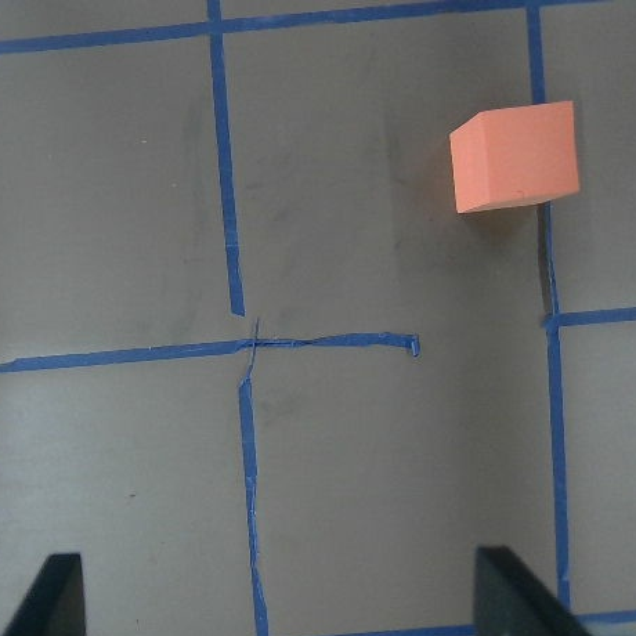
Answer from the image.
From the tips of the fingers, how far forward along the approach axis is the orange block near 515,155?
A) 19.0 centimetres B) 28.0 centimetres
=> B
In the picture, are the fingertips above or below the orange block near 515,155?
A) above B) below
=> B
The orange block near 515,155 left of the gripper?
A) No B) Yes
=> A
